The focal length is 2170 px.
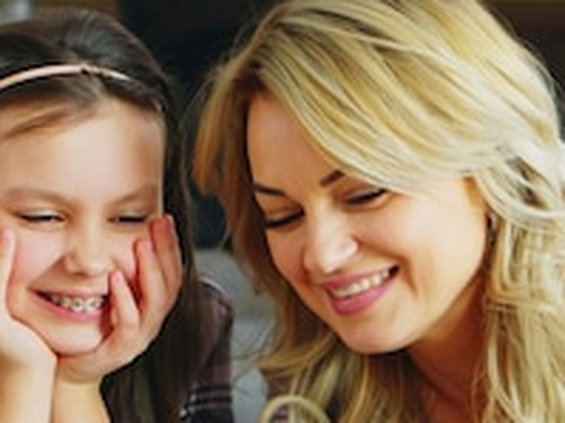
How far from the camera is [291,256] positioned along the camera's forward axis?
1.25 m

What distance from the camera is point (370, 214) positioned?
1.22 meters

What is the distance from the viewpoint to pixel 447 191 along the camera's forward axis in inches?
48.8

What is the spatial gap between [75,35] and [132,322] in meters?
0.20

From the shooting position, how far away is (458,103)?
1228mm

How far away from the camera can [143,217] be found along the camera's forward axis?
138cm

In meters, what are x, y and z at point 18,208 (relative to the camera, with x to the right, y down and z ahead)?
(-0.16, 0.00, 1.34)

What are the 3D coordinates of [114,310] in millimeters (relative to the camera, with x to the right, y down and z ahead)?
(-104, 62, 1350)

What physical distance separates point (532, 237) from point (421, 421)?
0.52ft

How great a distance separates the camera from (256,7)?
2977 millimetres

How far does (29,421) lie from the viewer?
1.31 m

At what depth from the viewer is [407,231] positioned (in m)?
1.22

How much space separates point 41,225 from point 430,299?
0.26 metres

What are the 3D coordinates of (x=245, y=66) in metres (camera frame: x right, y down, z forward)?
(-0.02, -0.08, 1.28)

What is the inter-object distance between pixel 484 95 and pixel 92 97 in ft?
0.89

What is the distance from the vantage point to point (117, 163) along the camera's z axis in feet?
4.45

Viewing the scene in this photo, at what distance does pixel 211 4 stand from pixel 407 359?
66.2 inches

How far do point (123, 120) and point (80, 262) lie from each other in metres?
0.10
